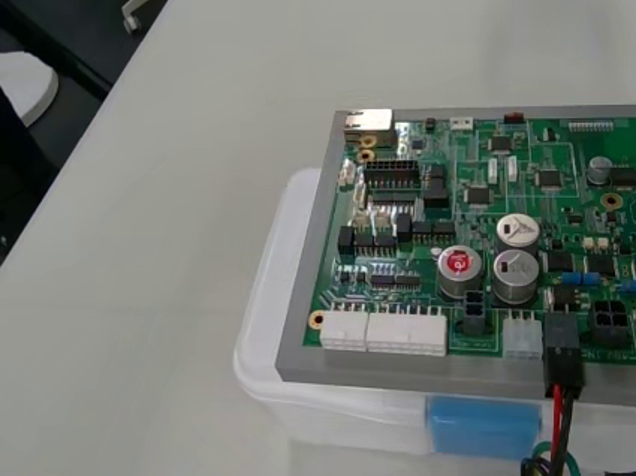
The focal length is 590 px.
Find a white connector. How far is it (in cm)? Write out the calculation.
Location: (425, 334)
Edges: (367, 332), (446, 335)
Span in pixels = √((446 − 367)² + (335 − 332)²) = 79 px
True span ≈ 3.2 cm
Depth = focal length × true span ÷ span in pixels = 590 × 3.2 ÷ 79 = 23.9 cm
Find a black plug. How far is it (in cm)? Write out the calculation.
Location: (561, 348)
Edges: (543, 354), (579, 354)
Span in pixels = 579 − 543 = 36 px
True span ≈ 1.3 cm
Depth = focal length × true span ÷ span in pixels = 590 × 1.3 ÷ 36 = 21.3 cm
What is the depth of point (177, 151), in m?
0.598
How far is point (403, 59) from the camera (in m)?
0.634
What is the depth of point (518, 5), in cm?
66.4
